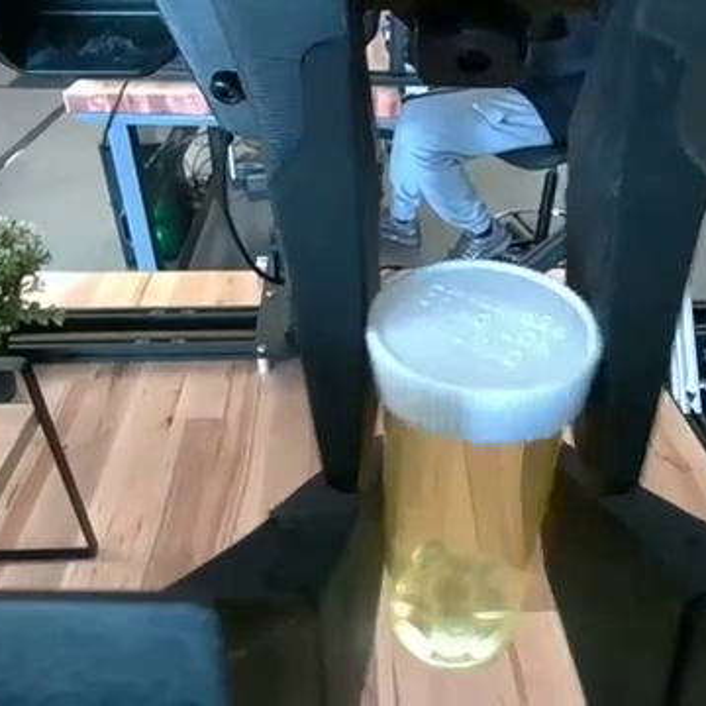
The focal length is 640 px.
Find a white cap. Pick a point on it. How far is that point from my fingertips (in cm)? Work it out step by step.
Where the fingertips would meet: pixel (472, 469), depth ≈ 11.0 cm
White cap: pixel (483, 353), depth ≈ 7.8 cm
Ahead = object depth - fingertip depth = 7.8 - 11.0 = -3.2 cm
Right of the fingertips ≈ -0.2 cm
Down from the fingertips ≈ -2.0 cm
Total distance = √(ahead² + right² + down²) = √((-3.2)² + (-0.2)² + (-2.0)²) = 3.8 cm
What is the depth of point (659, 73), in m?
0.077
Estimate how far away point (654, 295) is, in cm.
8.5
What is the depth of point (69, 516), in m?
0.495
